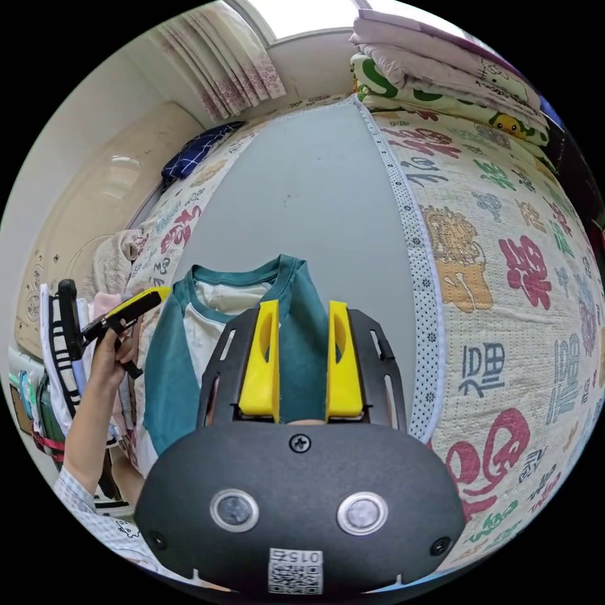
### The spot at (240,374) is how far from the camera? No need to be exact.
7 centimeters

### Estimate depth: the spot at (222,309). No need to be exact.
28 centimeters

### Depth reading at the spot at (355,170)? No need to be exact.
31 centimeters

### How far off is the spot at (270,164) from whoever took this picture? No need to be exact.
42 centimeters

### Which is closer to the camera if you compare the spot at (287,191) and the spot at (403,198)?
The spot at (403,198)

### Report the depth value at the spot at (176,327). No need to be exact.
30 centimeters

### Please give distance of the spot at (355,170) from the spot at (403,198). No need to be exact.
13 centimeters

